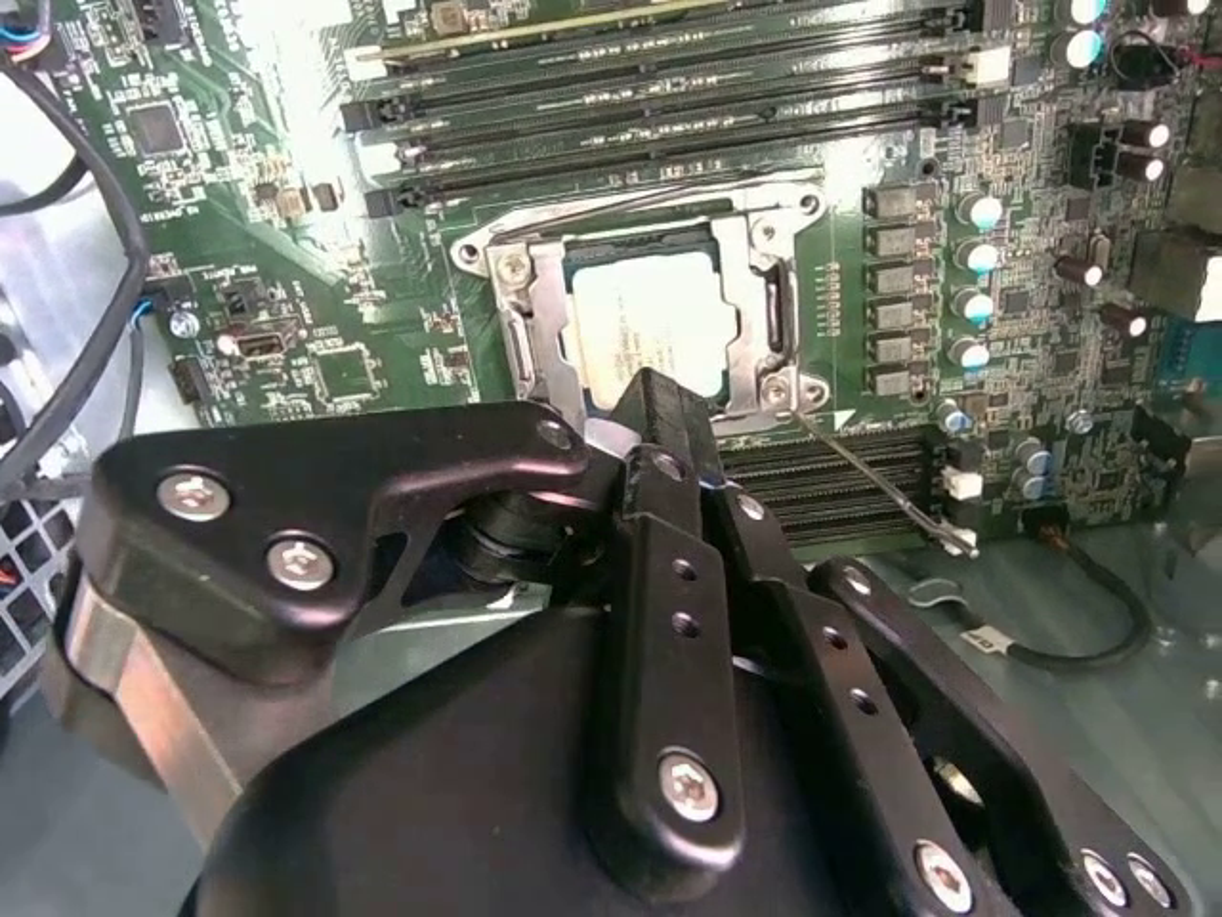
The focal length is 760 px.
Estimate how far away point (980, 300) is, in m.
0.21
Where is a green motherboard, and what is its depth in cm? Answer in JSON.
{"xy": [409, 201], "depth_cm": 19.5}
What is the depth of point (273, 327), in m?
0.22
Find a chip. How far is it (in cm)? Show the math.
Position in the image: (155, 125)
Edges: (132, 136), (179, 125)
Apparent span = sqrt((179 - 132)**2 + (136 - 125)**2) = 48 px
True span ~ 1.3 cm
Distance from the camera = focal length * true span / apparent span = 760 * 1.3 / 48 = 20.6 cm
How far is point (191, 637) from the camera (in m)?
0.07
